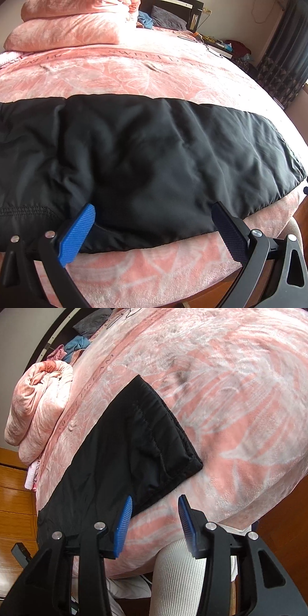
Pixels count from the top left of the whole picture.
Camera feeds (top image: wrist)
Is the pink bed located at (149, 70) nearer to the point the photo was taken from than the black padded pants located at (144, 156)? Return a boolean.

False

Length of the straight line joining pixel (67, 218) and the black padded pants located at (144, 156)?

Approx. 8.7 centimeters.

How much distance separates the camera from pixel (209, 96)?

Approx. 32.2 centimeters.

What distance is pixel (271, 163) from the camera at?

Approx. 19.5 centimeters.

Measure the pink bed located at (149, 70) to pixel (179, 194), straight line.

Approx. 32.8 centimeters.

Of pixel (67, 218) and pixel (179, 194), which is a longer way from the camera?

Pixel (179, 194).

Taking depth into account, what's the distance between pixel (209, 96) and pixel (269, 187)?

Approx. 25.3 centimeters.

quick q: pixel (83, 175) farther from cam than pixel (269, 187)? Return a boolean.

False

